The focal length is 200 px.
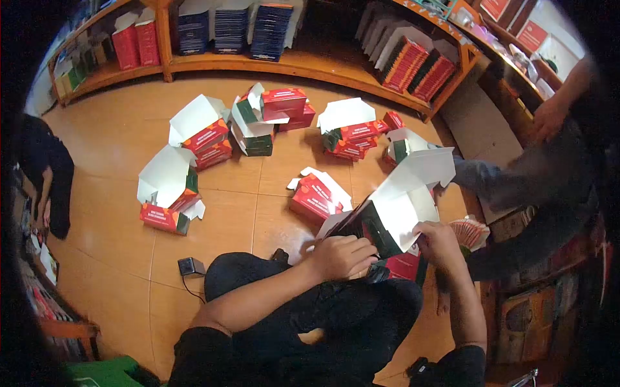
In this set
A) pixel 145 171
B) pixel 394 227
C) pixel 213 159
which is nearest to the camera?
pixel 394 227

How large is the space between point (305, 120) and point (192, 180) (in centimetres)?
58.2

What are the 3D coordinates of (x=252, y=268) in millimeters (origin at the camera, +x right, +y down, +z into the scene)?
(-137, 155, 388)

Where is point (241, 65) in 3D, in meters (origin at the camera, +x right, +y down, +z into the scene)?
(-0.469, -0.813, 0.982)

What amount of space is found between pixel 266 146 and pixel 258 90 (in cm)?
30.2

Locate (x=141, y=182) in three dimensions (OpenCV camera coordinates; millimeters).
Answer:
(-618, -46, 495)

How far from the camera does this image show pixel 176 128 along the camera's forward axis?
61.7cm

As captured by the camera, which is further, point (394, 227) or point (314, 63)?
point (314, 63)

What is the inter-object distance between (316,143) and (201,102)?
22.89 inches

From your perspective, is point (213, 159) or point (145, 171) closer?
point (145, 171)

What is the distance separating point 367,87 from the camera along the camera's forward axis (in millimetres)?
1139

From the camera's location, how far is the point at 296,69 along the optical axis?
104.3 cm

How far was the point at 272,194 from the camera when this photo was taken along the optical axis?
2.559 ft

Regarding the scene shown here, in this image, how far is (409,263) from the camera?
0.758 m

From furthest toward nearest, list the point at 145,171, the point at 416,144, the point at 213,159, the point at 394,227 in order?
1. the point at 416,144
2. the point at 213,159
3. the point at 145,171
4. the point at 394,227

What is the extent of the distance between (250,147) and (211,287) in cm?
57.6

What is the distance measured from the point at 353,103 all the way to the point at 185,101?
115.9 centimetres

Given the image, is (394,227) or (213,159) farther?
(213,159)

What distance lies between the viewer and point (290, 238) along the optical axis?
2.358 ft

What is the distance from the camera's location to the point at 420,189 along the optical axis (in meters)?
0.435

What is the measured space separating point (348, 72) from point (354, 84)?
9.2cm

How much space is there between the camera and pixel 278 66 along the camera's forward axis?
1019mm

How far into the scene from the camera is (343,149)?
78.8cm
